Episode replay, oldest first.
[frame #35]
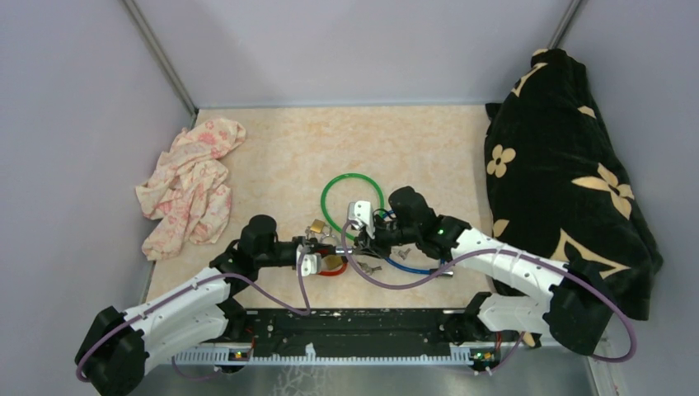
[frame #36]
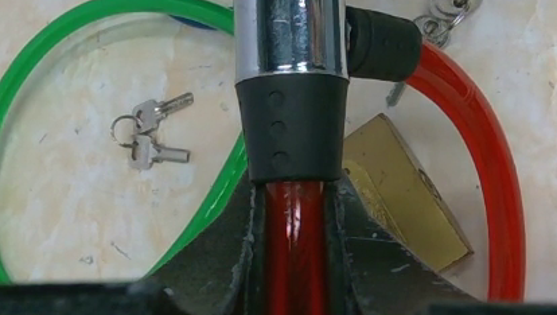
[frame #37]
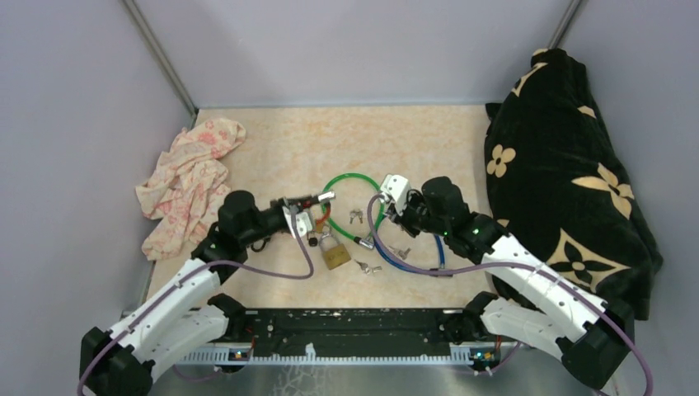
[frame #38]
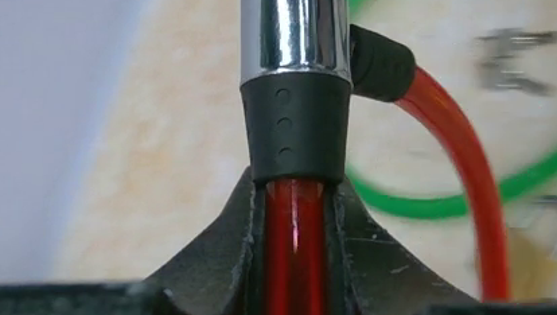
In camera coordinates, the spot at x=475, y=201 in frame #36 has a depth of 9 inches.
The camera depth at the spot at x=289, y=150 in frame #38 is 5 inches.
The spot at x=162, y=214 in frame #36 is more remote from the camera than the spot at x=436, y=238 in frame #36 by 4 inches.
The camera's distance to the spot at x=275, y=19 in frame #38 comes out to 5 inches.
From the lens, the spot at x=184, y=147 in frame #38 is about 21 inches away.
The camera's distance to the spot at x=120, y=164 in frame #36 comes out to 13 inches.
